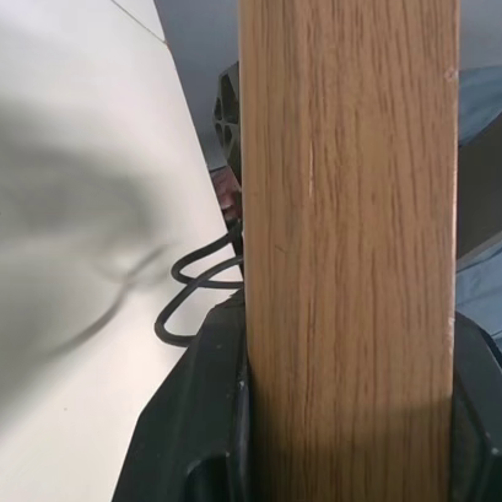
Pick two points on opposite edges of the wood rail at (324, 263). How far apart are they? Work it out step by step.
Physical span ≈ 2.9 cm
Edge pixels: (246, 263), (454, 263)
Span in pixels = 454 - 246 = 208 px
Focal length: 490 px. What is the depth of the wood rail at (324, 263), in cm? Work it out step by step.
Depth = focal length × physical span / span in pixels = 490 × 2.9 / 208 = 6.8 cm
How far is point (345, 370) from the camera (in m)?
0.07
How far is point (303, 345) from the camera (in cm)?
6.6
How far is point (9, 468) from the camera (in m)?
0.18
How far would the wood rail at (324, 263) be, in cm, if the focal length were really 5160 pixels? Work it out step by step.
Depth = focal length × physical span / span in pixels = 5160 × 2.9 / 208 = 71.9 cm
